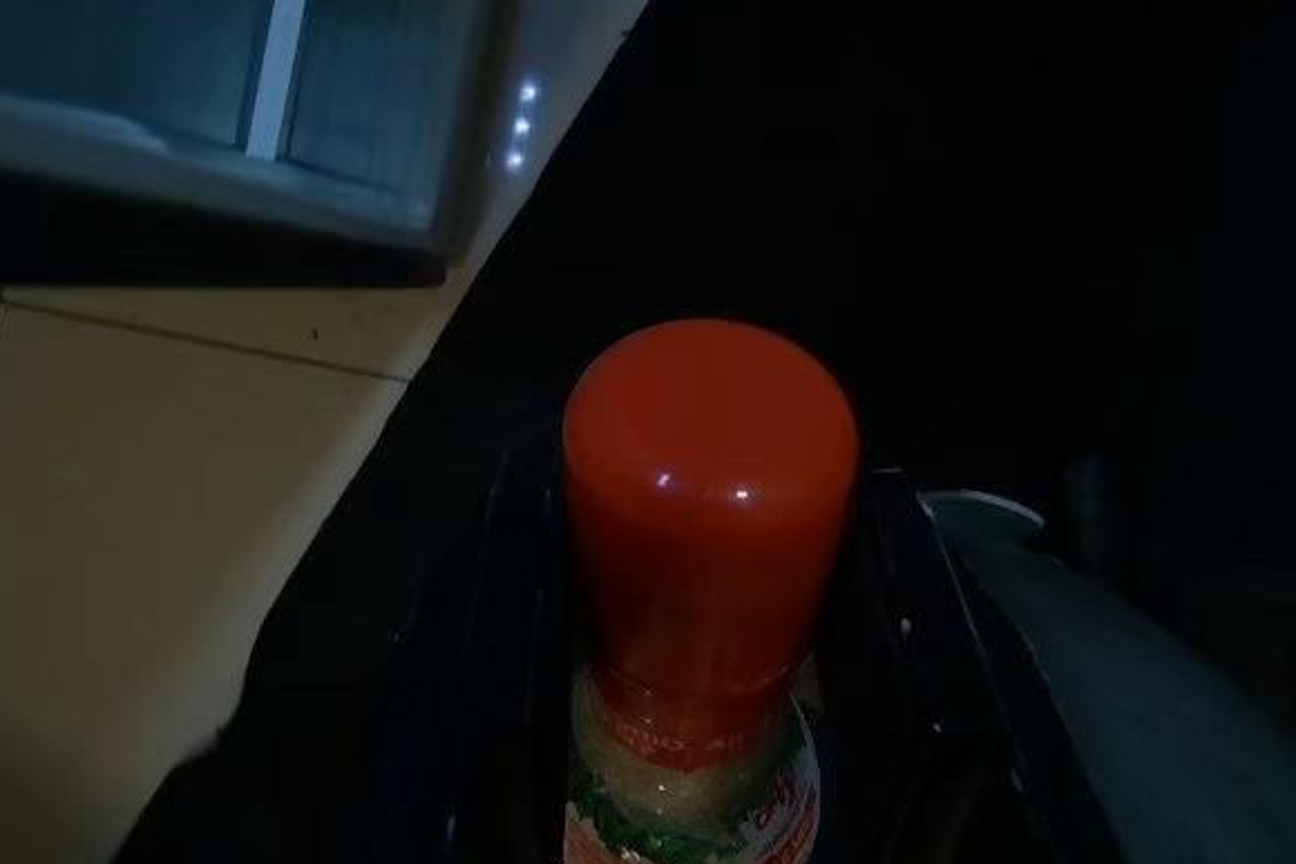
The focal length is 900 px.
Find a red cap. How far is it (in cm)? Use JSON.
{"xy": [707, 434], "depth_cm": 7.4}
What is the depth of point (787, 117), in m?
0.597
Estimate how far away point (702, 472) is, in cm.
7.1
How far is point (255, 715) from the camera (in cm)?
61.7
